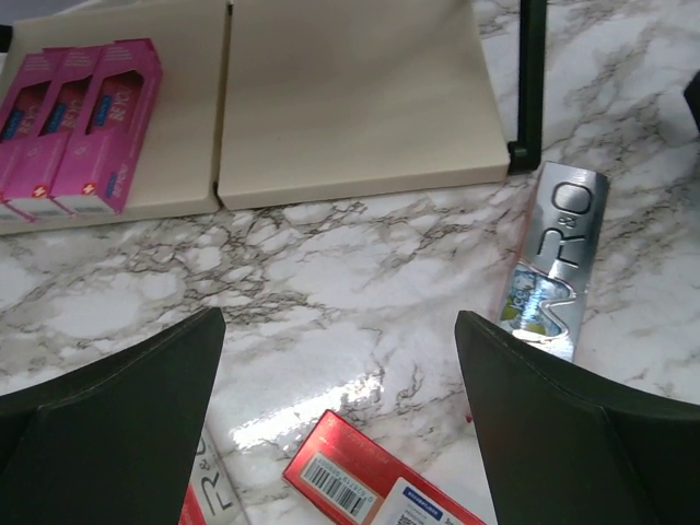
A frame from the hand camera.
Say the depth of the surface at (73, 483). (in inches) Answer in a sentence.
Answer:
The surface at (73, 483) lies at roughly 3.0in from the camera.
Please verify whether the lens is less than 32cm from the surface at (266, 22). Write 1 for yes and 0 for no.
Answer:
0
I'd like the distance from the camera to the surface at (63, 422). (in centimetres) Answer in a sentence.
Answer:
From where the picture was taken, the surface at (63, 422) is about 7.3cm away.
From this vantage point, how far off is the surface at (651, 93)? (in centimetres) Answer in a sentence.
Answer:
The surface at (651, 93) sits 36.2cm from the camera.
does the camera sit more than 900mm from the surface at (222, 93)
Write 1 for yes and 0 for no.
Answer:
0
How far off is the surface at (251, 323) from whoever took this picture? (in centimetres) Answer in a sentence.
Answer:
The camera sees the surface at (251, 323) at a depth of 32.8cm.
